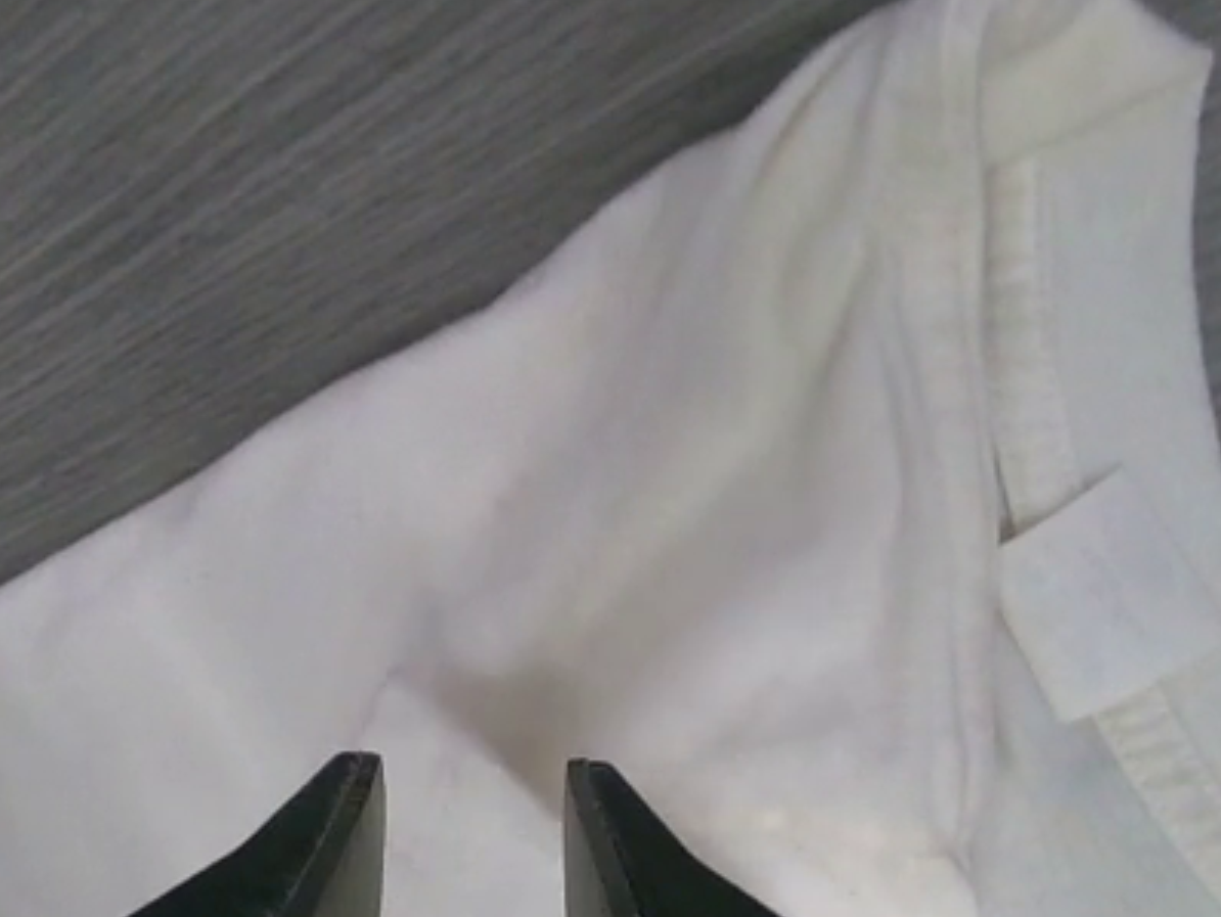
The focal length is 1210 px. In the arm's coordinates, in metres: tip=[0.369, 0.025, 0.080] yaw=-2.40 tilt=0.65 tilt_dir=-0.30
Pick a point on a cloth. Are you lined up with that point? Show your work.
Cloth: at (808, 507)
Spot straight below the gripper: (612, 627)
Gap right in the picture ≈ 0.032 m
Gap up in the picture ≈ 0.024 m
Picture right, in the arm's axes = (cos(yaw), sin(yaw)) = (cos(-2.40), sin(-2.40)) = (-0.737, -0.675)
Picture up, in the arm's axes = (-sin(yaw), cos(yaw)) = (0.675, -0.737)
Move = gap right · picture right + gap up · picture up = 0.032 · (-0.737, -0.675) + 0.024 · (0.675, -0.737) = (-0.007, -0.039) m
Goal = tip + move = (0.369, 0.025) + (-0.007, -0.039) = (0.362, -0.014) m
Distance to move = √((-0.007)² + (-0.039)²) = 0.040 m
Lined up (within 0.02 m)? 0.040 ≥ 0.02, so no
